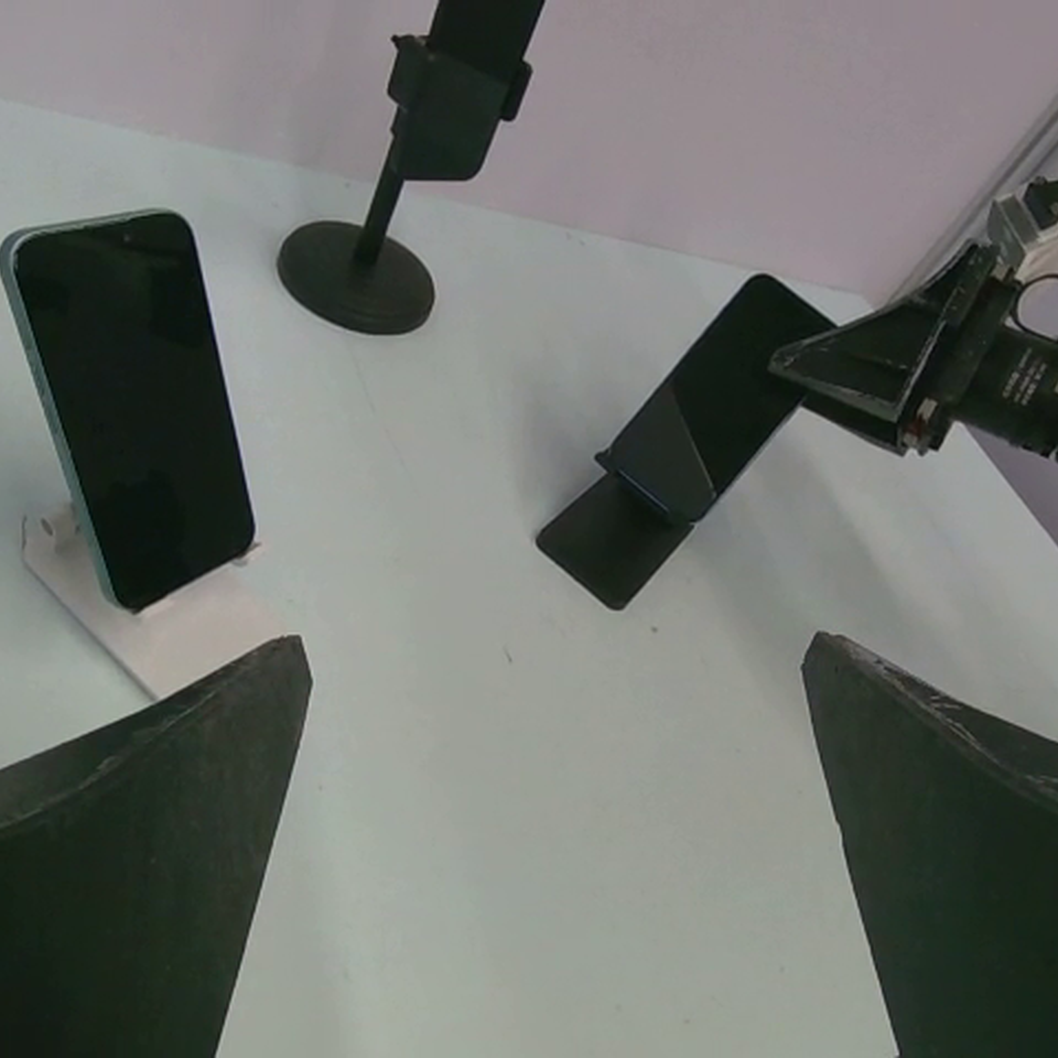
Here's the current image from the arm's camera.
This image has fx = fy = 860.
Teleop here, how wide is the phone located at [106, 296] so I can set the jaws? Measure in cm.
6.9cm
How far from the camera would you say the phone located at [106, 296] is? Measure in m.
0.300m
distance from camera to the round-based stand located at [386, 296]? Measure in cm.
60.7cm
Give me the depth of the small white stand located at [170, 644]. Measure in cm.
38.9cm
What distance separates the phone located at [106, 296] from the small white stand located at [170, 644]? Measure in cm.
16.2cm
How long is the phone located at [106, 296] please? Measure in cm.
14.3cm
